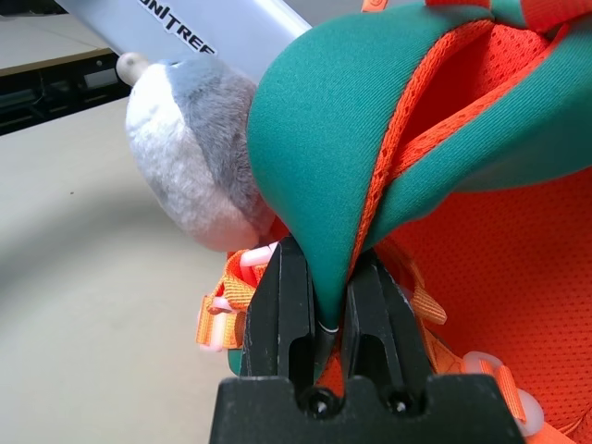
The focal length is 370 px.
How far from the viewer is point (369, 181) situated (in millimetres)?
76

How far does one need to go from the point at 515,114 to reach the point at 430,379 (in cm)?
5.4

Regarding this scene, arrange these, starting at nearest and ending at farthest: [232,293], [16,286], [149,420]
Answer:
[232,293], [149,420], [16,286]

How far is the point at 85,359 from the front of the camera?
0.28 meters

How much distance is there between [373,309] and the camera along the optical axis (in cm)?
8.3

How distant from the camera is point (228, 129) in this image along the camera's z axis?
148mm

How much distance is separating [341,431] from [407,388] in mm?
15

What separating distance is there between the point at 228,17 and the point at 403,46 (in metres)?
0.15

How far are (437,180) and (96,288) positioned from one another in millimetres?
342

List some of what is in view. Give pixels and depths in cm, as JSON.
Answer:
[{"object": "backpack", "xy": [351, 139], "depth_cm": 7.7}]

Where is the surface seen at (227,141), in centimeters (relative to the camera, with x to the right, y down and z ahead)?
(-2.5, -3.2, 14.8)

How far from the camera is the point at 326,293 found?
92 millimetres

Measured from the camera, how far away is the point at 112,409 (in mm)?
248

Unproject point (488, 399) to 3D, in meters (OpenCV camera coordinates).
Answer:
(0.033, 0.030, 0.060)

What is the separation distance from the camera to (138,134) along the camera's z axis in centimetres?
14.9

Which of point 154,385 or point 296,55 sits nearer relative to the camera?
point 296,55

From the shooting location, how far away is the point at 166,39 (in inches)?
8.40

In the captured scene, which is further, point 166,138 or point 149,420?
point 149,420
